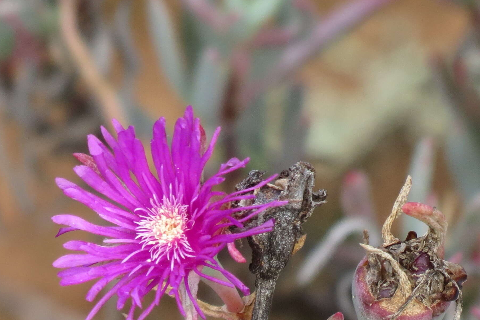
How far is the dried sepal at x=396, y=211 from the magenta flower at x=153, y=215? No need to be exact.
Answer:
About 0.04 m.
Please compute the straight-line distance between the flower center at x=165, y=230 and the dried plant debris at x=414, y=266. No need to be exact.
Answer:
About 0.04 m apart.
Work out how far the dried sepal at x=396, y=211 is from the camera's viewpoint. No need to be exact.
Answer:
Maybe 0.13 m.
